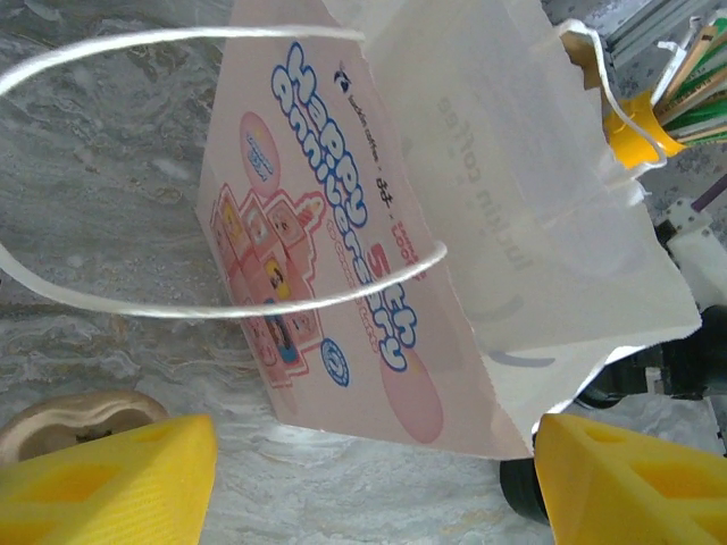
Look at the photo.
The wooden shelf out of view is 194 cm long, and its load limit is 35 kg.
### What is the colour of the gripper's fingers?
The gripper's fingers are yellow.

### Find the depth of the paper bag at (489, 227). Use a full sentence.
Measured from the camera, the paper bag at (489, 227) is 25.2 cm away.

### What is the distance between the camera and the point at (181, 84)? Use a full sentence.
The point at (181, 84) is at a depth of 43.1 cm.

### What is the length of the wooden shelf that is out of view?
The wooden shelf is 194 cm long.

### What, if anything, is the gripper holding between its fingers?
The gripper does not appear to be holding anything.

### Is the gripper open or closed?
The gripper is open.

